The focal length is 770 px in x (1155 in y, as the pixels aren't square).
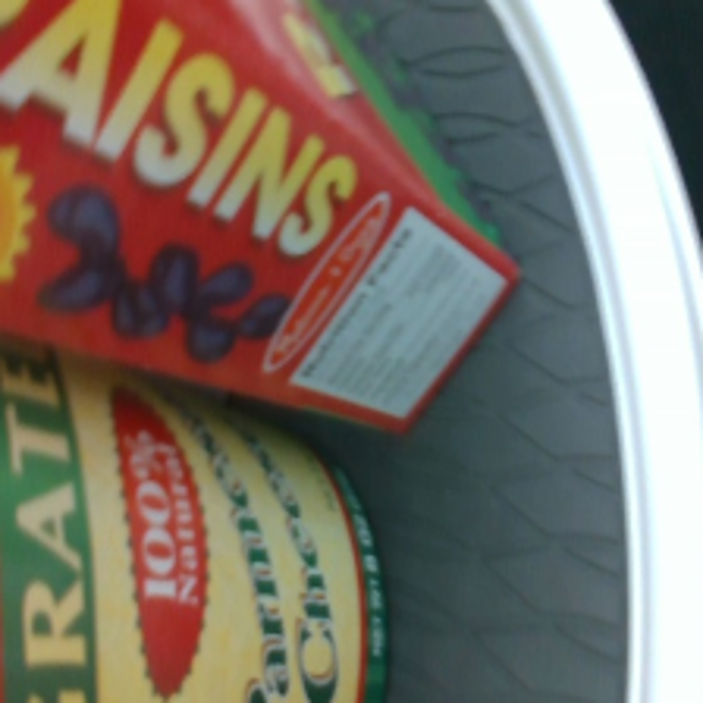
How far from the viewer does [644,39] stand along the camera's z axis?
12.92 inches

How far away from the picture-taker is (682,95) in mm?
319

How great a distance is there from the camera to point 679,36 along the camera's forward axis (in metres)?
0.322

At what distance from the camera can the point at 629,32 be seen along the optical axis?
33.2cm

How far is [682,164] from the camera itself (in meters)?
0.315

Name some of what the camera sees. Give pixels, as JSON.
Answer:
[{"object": "yellow-and-green can", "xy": [174, 582]}]

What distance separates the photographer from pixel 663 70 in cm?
32.3
